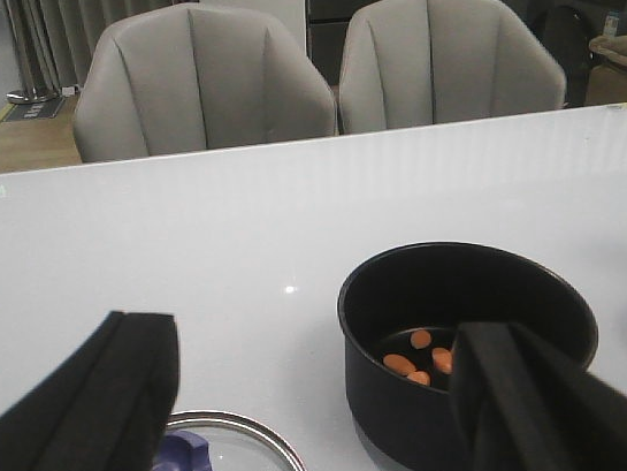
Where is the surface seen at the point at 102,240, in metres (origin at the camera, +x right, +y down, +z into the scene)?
(-0.246, 0.005, 0.662)

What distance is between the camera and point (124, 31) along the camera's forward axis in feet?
3.473

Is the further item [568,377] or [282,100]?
[282,100]

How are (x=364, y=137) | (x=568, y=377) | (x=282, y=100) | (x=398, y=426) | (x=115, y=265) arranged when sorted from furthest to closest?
(x=282, y=100), (x=364, y=137), (x=115, y=265), (x=398, y=426), (x=568, y=377)

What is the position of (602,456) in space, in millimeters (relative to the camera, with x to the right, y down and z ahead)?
(37, 29, 74)

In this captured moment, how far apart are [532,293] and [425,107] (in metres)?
0.878

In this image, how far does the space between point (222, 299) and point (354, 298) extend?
172mm

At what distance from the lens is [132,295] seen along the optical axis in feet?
1.855

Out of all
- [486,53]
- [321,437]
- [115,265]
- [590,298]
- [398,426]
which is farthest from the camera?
[486,53]

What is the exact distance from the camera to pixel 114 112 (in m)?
1.027

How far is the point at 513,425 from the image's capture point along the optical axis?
84 millimetres

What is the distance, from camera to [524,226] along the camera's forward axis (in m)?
0.655

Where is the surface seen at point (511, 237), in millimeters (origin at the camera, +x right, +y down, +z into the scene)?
(222, 2, 634)

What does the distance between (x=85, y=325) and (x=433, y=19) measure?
38.87 inches

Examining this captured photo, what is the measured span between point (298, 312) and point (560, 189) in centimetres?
41.1

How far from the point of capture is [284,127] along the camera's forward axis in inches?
44.31

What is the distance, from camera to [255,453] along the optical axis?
0.399 m

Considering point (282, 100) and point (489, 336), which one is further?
point (282, 100)

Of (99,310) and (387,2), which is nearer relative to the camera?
(99,310)

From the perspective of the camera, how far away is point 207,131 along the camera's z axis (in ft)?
3.810

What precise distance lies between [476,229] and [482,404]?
1.917 feet

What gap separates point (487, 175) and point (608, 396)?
2.401ft

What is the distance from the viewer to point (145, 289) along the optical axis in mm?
574
